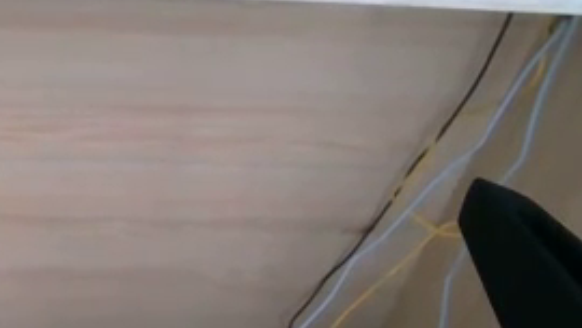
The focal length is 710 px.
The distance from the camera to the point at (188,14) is 81.1 cm.
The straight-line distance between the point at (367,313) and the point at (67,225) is 56.4 cm.
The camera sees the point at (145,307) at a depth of 114.5 cm.
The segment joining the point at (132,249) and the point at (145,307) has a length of 14.9 cm.
